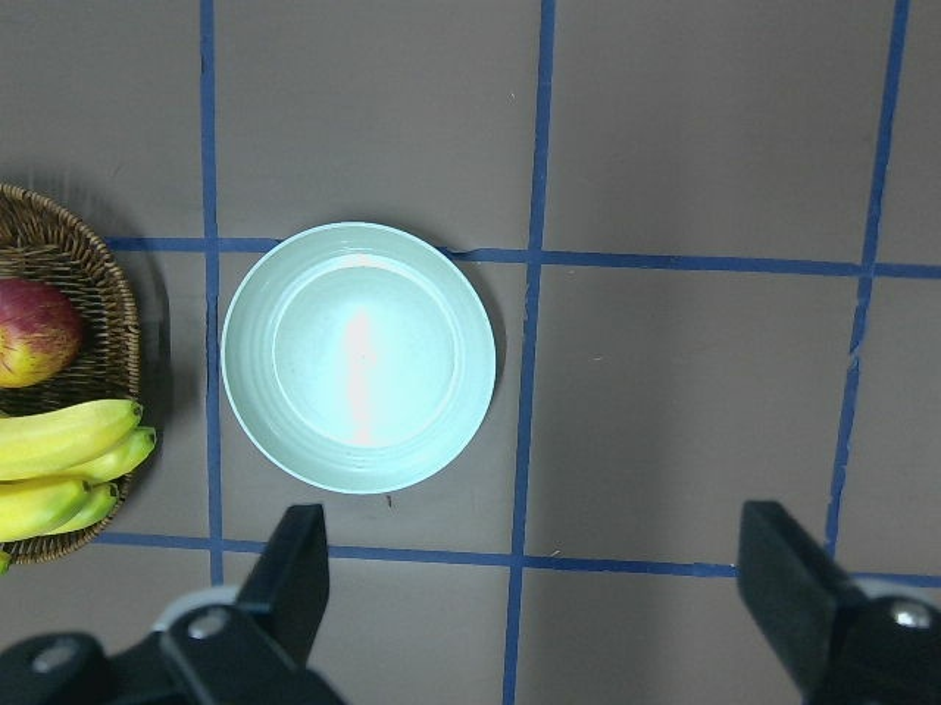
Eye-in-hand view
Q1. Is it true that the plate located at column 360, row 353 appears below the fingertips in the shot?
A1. no

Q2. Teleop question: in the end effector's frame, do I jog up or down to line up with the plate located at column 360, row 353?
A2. down

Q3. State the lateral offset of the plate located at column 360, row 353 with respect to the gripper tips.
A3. 110 millimetres to the left

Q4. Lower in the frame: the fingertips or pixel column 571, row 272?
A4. the fingertips

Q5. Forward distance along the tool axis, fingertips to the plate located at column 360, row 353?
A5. about 351 millimetres

